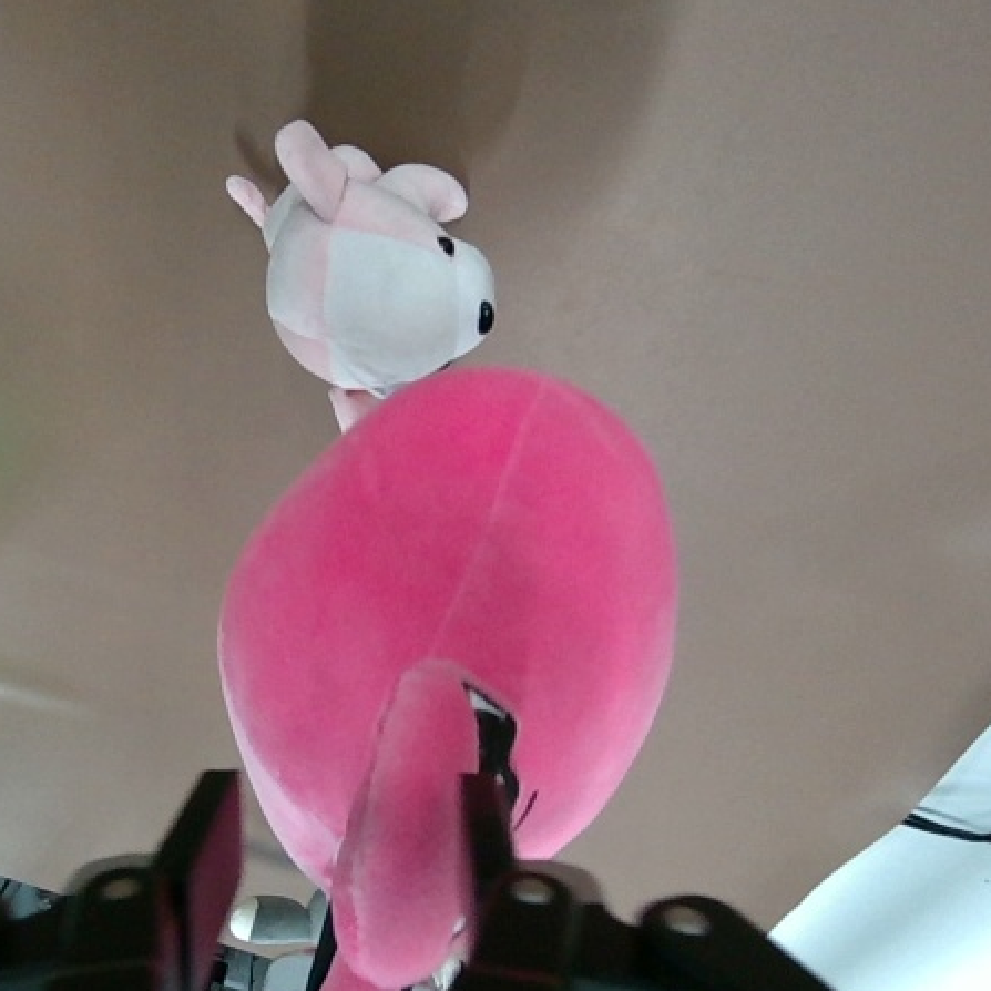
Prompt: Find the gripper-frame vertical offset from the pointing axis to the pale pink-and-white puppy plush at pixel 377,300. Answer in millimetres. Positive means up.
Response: 145

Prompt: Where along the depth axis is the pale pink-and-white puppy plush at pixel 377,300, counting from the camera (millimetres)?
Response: 378

